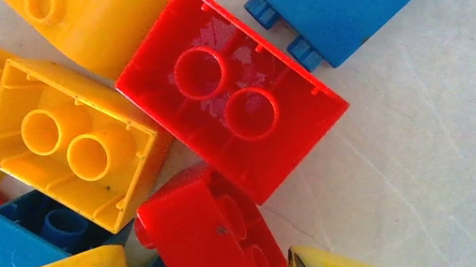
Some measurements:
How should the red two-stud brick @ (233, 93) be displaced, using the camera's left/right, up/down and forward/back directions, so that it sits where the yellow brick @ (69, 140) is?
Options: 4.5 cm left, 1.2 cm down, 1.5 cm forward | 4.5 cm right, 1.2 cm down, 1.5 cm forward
4.5 cm left, 1.2 cm down, 1.5 cm forward
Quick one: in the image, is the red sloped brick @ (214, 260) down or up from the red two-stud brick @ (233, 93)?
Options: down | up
down
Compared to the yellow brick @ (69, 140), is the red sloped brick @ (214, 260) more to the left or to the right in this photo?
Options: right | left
right
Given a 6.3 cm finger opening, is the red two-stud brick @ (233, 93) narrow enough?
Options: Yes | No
Yes
